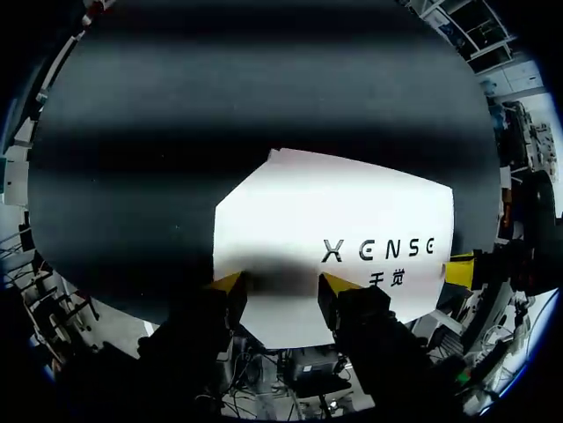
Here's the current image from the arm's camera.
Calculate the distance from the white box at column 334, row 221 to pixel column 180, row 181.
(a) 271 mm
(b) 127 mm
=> (b)
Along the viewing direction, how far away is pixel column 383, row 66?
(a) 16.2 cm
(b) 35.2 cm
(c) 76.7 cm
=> (a)
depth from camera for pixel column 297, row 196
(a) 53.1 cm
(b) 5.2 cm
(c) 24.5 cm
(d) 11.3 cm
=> (d)
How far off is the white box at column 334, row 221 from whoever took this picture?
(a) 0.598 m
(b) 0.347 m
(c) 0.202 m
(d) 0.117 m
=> (d)
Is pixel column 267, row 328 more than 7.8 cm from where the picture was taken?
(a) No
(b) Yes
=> (b)
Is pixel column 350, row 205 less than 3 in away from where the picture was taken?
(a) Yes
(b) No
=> (b)
